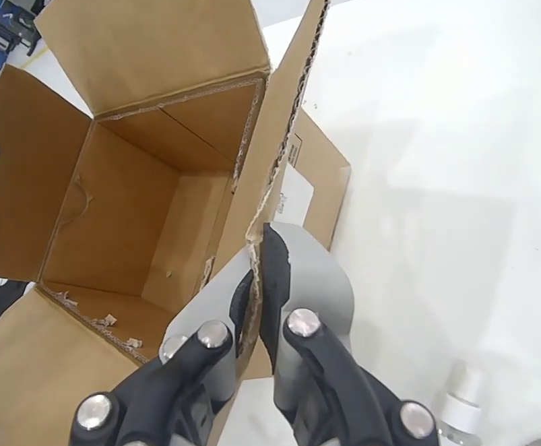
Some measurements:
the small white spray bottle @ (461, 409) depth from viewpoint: 9 inches.
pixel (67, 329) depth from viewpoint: 11 inches.
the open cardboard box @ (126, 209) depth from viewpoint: 18 inches.
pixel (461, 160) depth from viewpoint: 12 inches.
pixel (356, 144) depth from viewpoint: 15 inches.
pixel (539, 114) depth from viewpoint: 11 inches.
